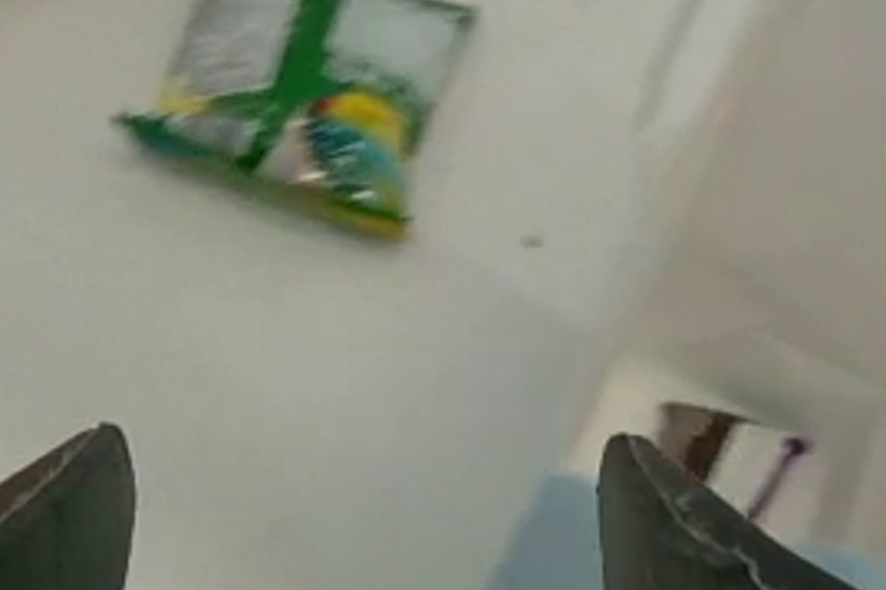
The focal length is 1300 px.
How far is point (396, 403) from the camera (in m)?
0.540
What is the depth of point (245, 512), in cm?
50.9
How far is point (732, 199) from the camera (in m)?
0.456
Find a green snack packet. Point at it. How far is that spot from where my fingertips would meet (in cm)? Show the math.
Where the fingertips would meet: at (364, 463), depth ≈ 14.9 cm
Green snack packet: at (311, 67), depth ≈ 57.7 cm
Ahead = object depth - fingertip depth = 57.7 - 14.9 = 42.8 cm
Right of the fingertips ≈ -4.2 cm
Down from the fingertips ≈ -12.9 cm
Total distance = √(ahead² + right² + down²) = √(42.8² + (-4.2)² + (-12.9)²) = 44.9 cm
